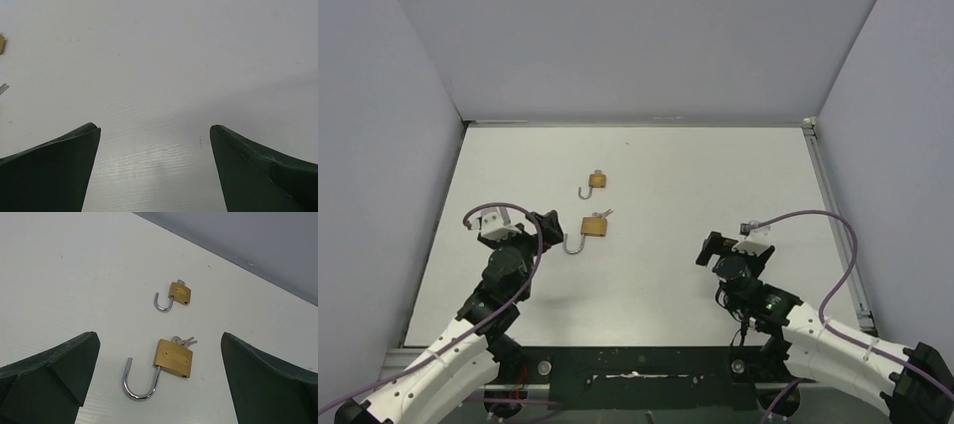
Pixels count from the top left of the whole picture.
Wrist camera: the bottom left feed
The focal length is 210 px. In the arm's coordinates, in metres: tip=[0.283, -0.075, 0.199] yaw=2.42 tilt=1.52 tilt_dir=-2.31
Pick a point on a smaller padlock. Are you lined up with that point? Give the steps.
Smaller padlock: at (180, 293)
Spot straight below the gripper: (102, 396)
Gap right in the image ≈ 0.122 m
Gap up in the image ≈ 0.225 m
Image right, in the arm's axes = (cos(yaw), sin(yaw)) = (cos(2.42), sin(2.42)) = (-0.751, 0.661)
Image up, in the arm's axes = (-sin(yaw), cos(yaw)) = (-0.661, -0.751)
Move = gap right · image right + gap up · image up = 0.122 · (-0.751, 0.661) + 0.225 · (-0.661, -0.751) = (-0.240, -0.088) m
Goal = tip + move = (0.283, -0.075) + (-0.240, -0.088) = (0.043, -0.163) m
Length of the move = √((-0.240)² + (-0.088)²) = 0.256 m
Lined up (within 0.02 m)? 0.256 ≥ 0.02, so no
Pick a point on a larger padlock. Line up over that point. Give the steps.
Larger padlock: at (174, 358)
Spot straight below the gripper: (102, 396)
Gap right in the image ≈ 0.106 m
Gap up in the image ≈ 0.072 m
Image right, in the arm's axes = (cos(yaw), sin(yaw)) = (cos(2.42), sin(2.42)) = (-0.751, 0.661)
Image up, in the arm's axes = (-sin(yaw), cos(yaw)) = (-0.661, -0.751)
Move = gap right · image right + gap up · image up = 0.106 · (-0.751, 0.661) + 0.072 · (-0.661, -0.751) = (-0.127, 0.016) m
Goal = tip + move = (0.283, -0.075) + (-0.127, 0.016) = (0.156, -0.059) m
Length of the move = √((-0.127)² + 0.016²) = 0.128 m
Lined up before moving (within 0.02 m)? 0.128 ≥ 0.02, so no
